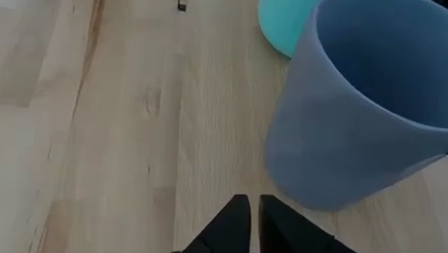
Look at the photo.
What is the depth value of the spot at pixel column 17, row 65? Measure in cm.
approx. 41cm
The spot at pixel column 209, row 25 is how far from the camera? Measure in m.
approx. 0.29m
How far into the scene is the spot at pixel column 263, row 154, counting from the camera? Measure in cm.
approx. 23cm
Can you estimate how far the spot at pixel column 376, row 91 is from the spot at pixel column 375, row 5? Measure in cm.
approx. 5cm
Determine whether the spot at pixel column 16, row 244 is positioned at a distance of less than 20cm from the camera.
no
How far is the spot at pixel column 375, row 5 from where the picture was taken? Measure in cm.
approx. 17cm
